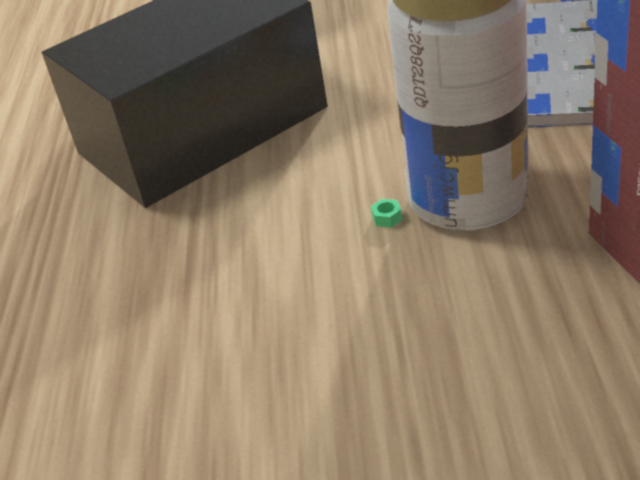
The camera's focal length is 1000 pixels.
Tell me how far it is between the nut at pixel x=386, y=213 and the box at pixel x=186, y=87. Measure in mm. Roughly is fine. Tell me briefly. It's about 146 millimeters.
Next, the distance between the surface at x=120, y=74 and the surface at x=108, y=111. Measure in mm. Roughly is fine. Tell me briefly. About 26 millimeters apart.
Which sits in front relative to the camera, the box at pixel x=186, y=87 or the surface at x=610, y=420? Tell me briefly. That would be the surface at x=610, y=420.
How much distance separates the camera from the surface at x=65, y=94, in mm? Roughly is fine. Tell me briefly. It's 645 millimeters away.
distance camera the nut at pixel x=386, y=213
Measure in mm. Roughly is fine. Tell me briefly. 579 millimeters or so.
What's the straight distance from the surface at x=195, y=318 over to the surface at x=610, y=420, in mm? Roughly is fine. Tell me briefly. Looks like 224 millimeters.
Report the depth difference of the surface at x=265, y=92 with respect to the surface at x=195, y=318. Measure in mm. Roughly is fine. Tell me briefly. Just about 104 millimeters.
